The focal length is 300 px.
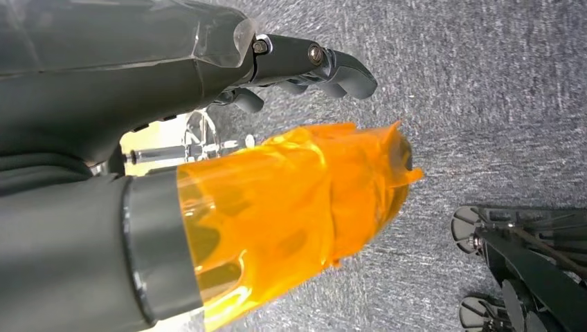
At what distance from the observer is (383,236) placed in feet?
2.317
